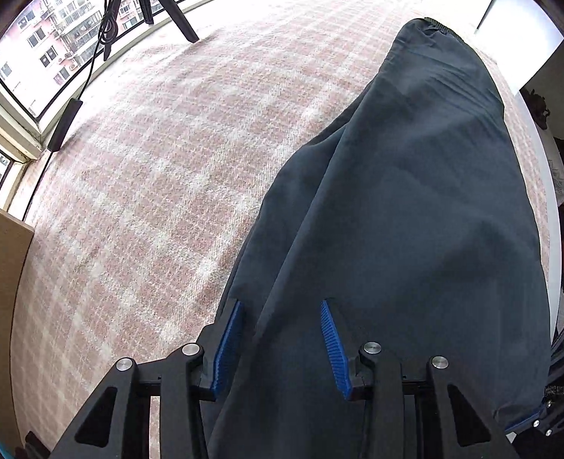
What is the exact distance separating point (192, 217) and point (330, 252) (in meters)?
0.090

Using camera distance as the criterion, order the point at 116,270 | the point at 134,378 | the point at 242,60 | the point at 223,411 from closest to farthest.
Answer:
the point at 134,378
the point at 223,411
the point at 116,270
the point at 242,60

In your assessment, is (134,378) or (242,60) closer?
(134,378)

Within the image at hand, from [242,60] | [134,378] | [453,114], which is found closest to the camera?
[134,378]

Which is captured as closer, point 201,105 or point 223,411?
point 223,411

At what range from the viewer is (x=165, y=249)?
0.448 ft

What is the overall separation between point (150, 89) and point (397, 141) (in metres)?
0.244

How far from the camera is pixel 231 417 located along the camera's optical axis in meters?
0.090

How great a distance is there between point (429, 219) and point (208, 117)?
0.600ft

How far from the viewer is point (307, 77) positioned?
18.9 cm

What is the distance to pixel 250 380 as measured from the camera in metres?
0.099

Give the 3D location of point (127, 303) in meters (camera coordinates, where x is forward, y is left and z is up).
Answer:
(0.124, 0.105, -0.049)

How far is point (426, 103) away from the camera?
0.164 m

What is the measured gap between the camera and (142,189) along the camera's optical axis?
0.489ft

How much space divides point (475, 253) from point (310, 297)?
0.121 meters

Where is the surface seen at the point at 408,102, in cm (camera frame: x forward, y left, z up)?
(16.2, -11.2, 11.6)

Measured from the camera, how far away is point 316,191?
133 mm

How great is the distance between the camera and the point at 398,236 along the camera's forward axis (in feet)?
0.411

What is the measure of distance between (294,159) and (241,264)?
0.239 ft

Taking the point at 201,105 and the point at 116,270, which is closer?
the point at 116,270

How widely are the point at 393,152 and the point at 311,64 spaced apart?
0.453 feet

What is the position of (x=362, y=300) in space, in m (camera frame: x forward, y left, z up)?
(0.114, -0.043, -0.038)

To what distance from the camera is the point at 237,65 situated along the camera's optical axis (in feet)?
0.638
